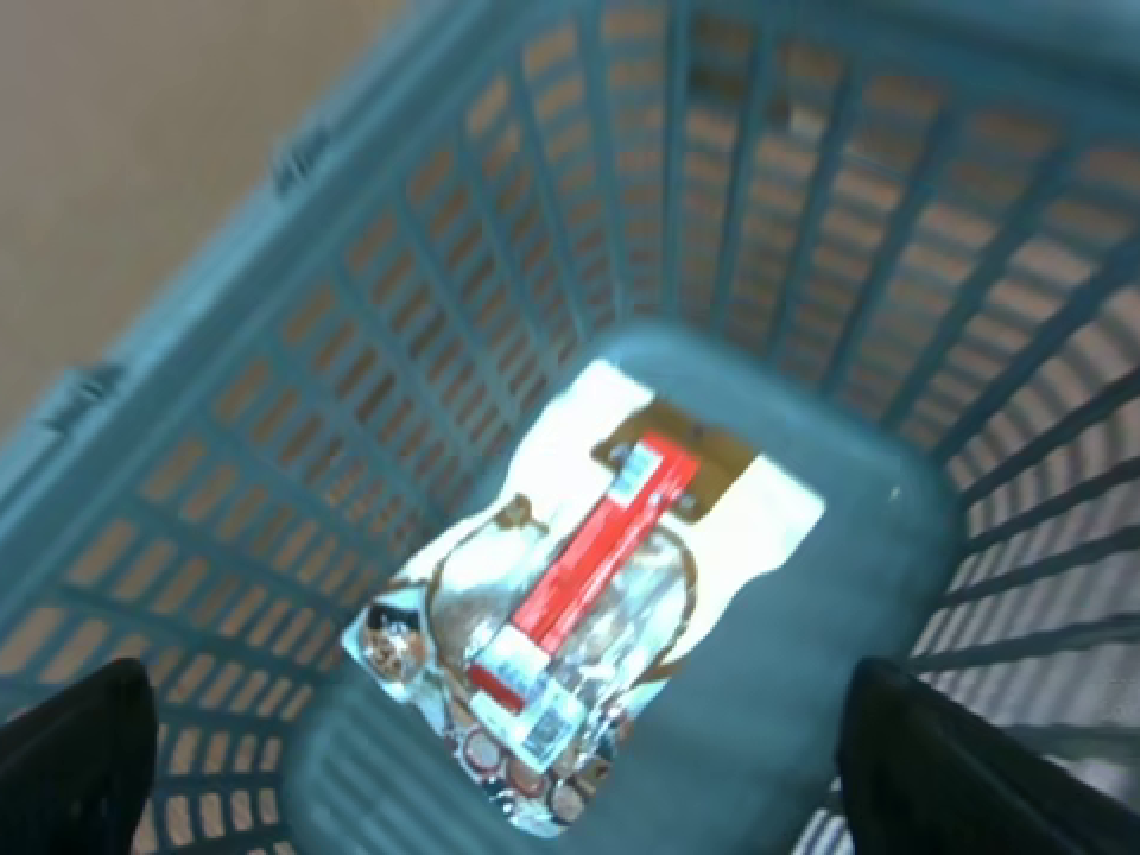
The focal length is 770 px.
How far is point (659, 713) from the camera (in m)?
0.39
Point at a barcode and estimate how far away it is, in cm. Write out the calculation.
Location: (642, 459)
Edges: (620, 504), (649, 447)
Apparent span = sqrt((649 - 620)**2 + (504 - 447)**2) = 64 px
Real span ~ 3.6 cm
Depth = focal length * real span / apparent span = 770 * 3.6 / 64 = 43.3 cm
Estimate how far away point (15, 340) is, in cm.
31.6
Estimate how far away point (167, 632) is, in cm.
30.0
